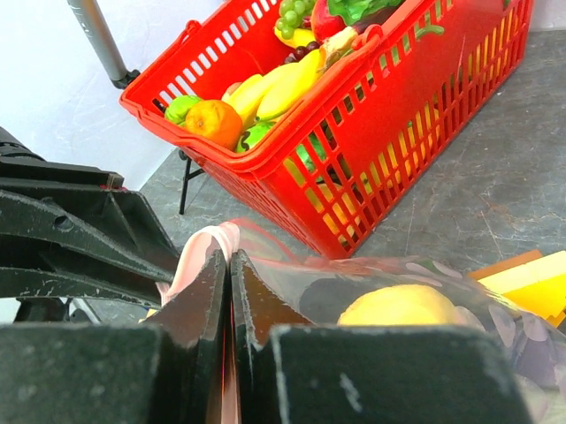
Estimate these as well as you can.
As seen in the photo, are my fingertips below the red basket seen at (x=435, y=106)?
Yes.
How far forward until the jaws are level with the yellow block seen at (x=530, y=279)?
I'd say 8 centimetres.
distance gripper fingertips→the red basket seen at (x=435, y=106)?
That's about 38 centimetres.
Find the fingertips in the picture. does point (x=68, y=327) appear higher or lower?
Point (x=68, y=327) is lower in the picture.
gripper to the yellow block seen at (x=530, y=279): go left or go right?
Hmm, right.
